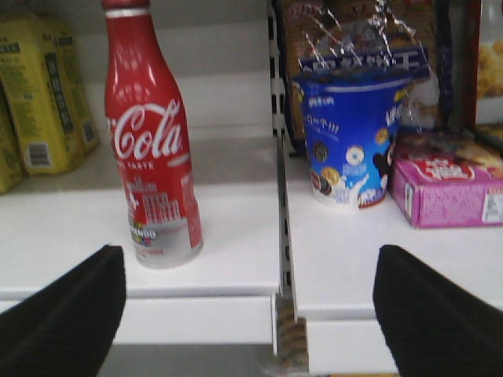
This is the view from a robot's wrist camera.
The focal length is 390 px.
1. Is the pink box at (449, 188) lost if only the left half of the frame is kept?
Yes.
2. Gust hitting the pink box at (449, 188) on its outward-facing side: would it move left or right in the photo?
Left.
